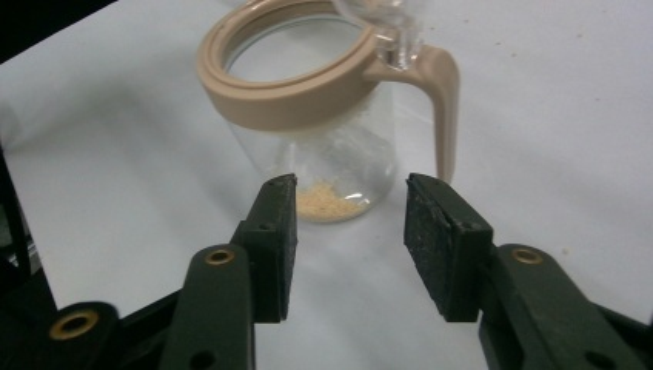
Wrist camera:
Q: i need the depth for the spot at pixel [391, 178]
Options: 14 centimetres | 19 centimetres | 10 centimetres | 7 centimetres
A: 19 centimetres
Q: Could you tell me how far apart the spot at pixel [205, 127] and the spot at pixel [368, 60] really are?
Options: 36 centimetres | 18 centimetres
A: 18 centimetres
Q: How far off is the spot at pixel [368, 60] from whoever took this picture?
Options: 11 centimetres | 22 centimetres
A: 11 centimetres
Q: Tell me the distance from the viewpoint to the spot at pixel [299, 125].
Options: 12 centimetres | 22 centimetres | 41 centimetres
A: 12 centimetres
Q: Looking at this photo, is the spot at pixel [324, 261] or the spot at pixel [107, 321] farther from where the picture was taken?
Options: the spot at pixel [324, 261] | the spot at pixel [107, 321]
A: the spot at pixel [324, 261]
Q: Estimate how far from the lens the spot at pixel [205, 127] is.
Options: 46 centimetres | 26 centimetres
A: 26 centimetres
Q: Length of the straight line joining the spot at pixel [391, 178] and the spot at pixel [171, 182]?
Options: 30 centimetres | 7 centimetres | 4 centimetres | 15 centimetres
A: 15 centimetres
